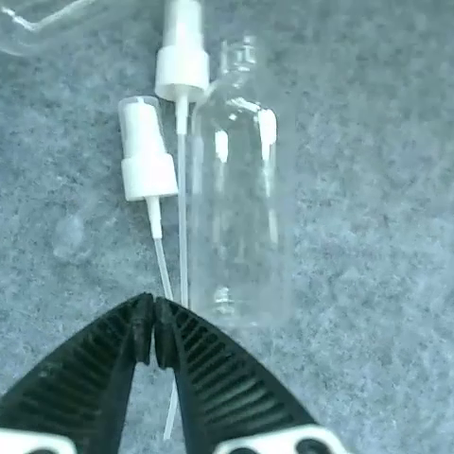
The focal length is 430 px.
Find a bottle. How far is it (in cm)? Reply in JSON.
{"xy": [242, 165], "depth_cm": 19.6}
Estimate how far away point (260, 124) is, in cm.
19.6
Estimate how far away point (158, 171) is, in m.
0.174
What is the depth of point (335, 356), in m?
0.202
